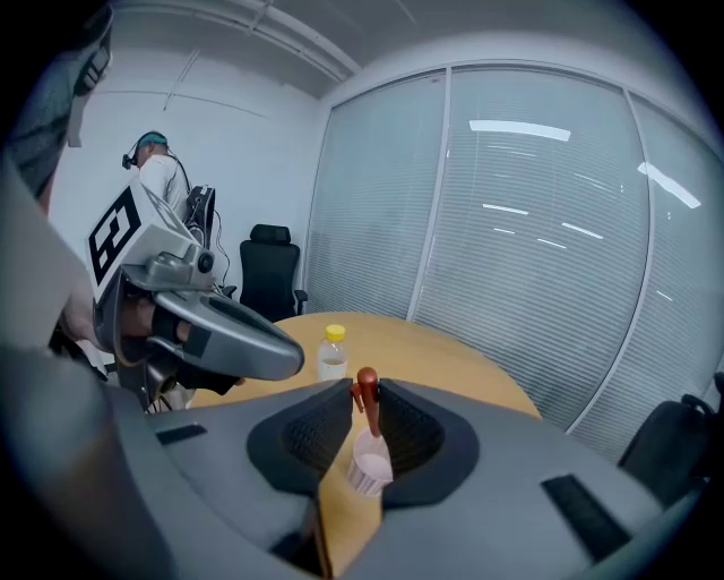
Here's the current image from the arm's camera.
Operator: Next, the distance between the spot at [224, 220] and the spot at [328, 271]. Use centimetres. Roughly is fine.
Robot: 94 centimetres
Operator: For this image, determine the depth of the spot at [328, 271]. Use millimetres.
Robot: 1320 millimetres
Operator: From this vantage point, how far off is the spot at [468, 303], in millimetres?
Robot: 745 millimetres
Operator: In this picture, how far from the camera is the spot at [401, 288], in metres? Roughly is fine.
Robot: 0.96 metres
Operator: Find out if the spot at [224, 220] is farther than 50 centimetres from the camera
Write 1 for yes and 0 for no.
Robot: 1
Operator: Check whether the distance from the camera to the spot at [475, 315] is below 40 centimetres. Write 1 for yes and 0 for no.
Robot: 0
